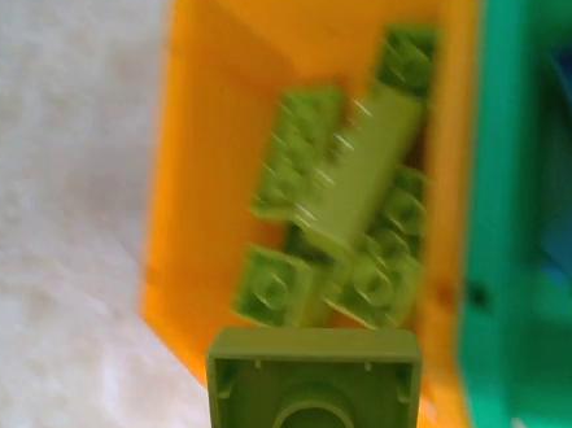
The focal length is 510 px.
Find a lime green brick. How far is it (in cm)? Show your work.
Position in the image: (340, 204)
Opposite edges: (316, 246), (400, 92)
Size in pixels = √((400 − 316)² + (246 − 92)²) = 175 px
True size ≈ 6.7 cm
Depth = focal length × true size / size in pixels = 510 × 6.7 / 175 = 19.5 cm
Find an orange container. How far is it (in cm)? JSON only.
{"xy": [262, 26], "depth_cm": 22.1}
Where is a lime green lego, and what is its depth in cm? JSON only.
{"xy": [314, 405], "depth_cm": 7.8}
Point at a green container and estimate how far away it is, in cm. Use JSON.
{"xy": [562, 405], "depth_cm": 15.5}
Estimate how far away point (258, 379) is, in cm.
8.2
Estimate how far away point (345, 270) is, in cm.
21.2
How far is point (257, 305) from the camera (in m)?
0.22
